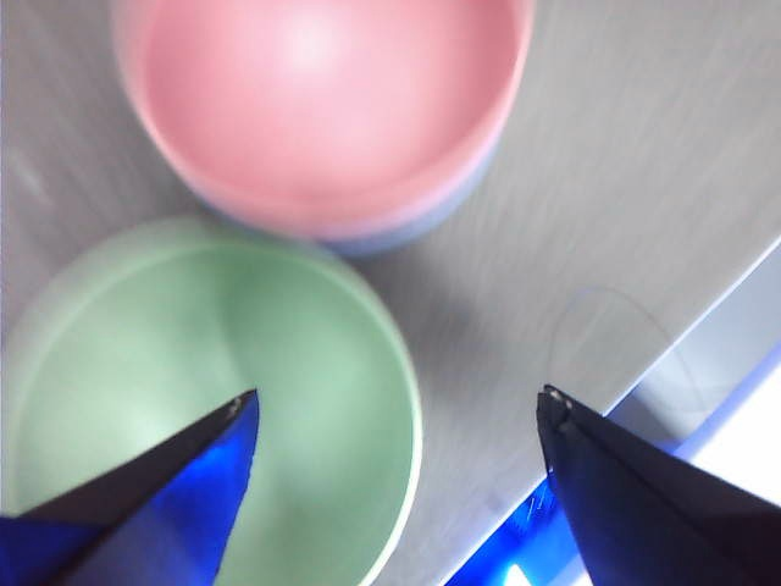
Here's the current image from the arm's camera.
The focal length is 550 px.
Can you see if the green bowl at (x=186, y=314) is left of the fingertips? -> yep
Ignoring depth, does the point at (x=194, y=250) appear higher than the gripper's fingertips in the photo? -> Yep.
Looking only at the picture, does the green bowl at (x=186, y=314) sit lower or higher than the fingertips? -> Higher.
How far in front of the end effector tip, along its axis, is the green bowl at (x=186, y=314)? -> 0.107 m forward.
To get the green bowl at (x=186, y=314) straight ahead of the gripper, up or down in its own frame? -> Down.
